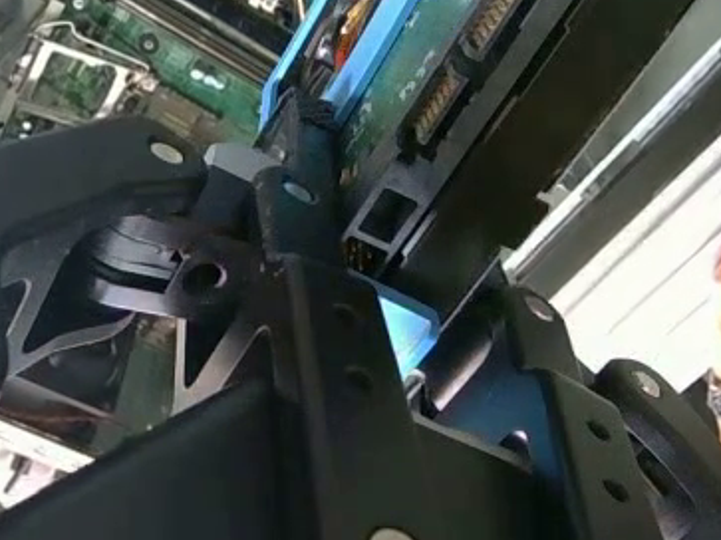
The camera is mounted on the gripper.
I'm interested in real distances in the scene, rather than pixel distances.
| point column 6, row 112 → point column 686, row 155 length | 37 cm. |
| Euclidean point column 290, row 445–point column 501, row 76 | 6 cm. |
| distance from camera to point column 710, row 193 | 54 cm. |
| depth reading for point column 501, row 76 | 11 cm. |
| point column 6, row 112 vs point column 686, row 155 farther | Point column 6, row 112. |
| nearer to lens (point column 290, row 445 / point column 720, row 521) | Point column 290, row 445. |
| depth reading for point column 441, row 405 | 13 cm. |
